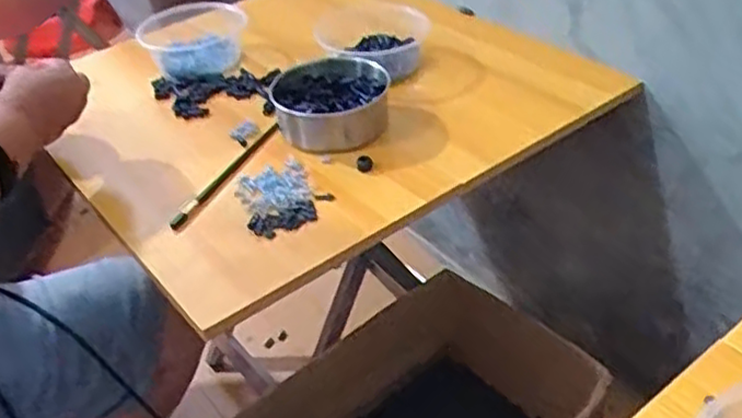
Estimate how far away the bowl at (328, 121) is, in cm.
82.5
